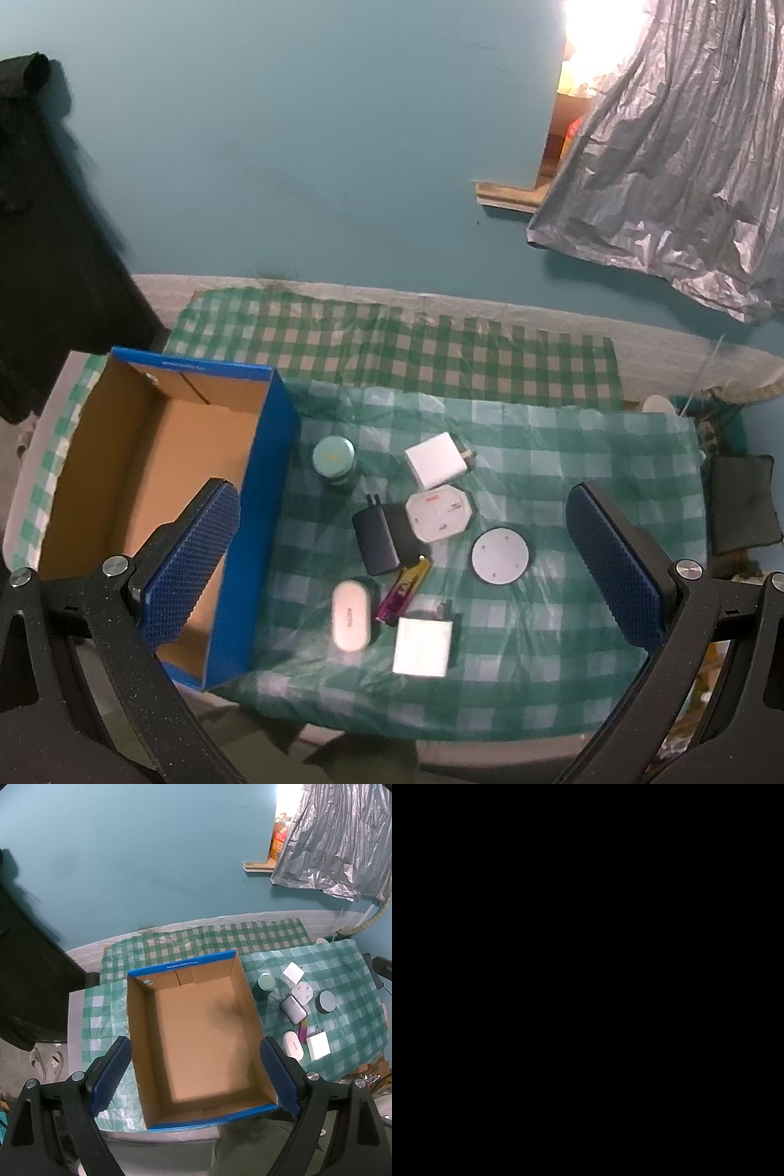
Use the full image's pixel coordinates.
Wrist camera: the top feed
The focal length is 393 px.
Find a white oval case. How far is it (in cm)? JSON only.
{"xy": [349, 615], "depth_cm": 31.4}
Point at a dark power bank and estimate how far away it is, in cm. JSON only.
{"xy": [377, 538], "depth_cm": 33.8}
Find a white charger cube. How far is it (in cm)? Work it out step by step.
Position in the image: (432, 460)
Endpoints: (412, 473), (459, 450)
Span in the image = √((459 - 412)² + (473 - 450)²) = 52 px
Actual span ≈ 5.4 cm
Depth = focal length · actual span / span in the image = 393 · 5.4 / 52 = 40.8 cm
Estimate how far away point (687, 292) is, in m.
0.615
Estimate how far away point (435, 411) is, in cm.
45.2
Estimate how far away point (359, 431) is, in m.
0.441
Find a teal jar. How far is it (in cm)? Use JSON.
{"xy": [335, 461], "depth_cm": 35.9}
